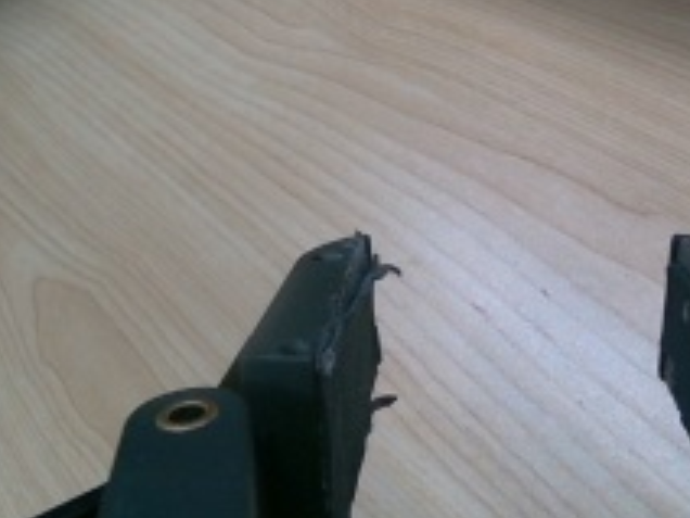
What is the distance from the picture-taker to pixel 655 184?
18.0 centimetres

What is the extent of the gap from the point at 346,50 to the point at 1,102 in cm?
15.7

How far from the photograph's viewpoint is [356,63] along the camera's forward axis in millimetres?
252

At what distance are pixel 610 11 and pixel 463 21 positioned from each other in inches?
2.00

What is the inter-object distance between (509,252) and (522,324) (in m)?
0.022

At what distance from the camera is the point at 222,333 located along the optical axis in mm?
210

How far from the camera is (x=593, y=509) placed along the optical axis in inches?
5.70

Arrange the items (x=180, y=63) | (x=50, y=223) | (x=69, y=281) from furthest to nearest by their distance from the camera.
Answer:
(x=180, y=63)
(x=50, y=223)
(x=69, y=281)

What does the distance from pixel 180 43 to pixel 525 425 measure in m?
0.215

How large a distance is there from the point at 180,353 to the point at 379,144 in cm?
8.6

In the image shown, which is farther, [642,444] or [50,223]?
[50,223]

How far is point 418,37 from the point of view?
248mm

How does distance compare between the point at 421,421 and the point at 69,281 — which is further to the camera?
the point at 69,281

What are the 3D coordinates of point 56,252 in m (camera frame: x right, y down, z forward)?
(-0.095, -0.002, 0.257)

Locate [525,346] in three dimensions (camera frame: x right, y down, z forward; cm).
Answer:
(4.5, 2.2, 17.1)

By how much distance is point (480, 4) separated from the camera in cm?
24.6

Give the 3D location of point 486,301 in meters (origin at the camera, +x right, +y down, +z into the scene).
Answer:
(0.037, 0.011, 0.181)

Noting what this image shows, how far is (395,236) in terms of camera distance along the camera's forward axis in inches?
8.05

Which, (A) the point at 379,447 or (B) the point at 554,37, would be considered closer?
(A) the point at 379,447

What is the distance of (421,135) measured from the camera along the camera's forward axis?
0.729 feet

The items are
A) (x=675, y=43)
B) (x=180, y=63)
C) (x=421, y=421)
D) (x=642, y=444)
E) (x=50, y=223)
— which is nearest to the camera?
(x=642, y=444)

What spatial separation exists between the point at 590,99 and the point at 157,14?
0.649 feet

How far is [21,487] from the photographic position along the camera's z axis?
0.683 feet
